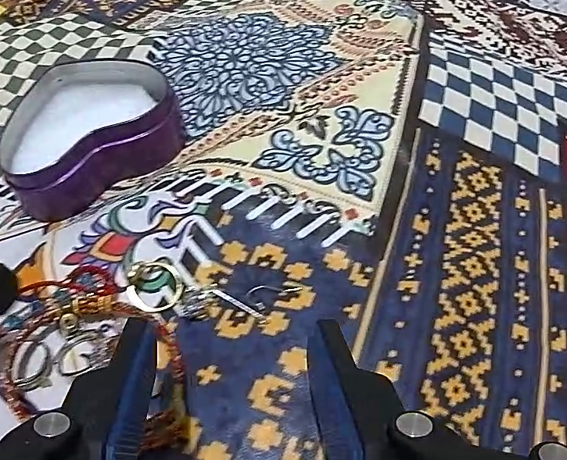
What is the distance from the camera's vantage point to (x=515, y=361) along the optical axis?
0.155 meters

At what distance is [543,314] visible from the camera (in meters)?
0.171

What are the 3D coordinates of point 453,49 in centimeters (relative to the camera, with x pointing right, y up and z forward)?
(11.1, 11.4, 28.2)

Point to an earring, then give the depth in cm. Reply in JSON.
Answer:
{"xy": [234, 301], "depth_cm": 16.3}

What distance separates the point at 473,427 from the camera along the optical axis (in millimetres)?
136

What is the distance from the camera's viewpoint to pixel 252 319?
0.517ft

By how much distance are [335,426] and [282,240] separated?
102 mm

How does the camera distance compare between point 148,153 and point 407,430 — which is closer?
point 407,430

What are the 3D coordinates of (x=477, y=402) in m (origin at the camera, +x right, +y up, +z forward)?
(0.065, -0.056, 0.142)

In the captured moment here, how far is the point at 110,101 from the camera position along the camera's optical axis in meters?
0.248

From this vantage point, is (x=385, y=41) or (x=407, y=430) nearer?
(x=407, y=430)

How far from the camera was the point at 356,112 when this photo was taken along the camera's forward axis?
8.50 inches

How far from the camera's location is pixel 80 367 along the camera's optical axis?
14.5cm

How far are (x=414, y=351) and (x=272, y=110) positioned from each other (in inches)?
5.83

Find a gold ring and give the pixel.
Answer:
(156, 289)

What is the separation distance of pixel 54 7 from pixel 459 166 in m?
0.420

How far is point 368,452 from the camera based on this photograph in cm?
7.5

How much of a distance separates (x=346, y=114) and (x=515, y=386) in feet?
0.448

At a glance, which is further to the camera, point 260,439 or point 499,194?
point 499,194
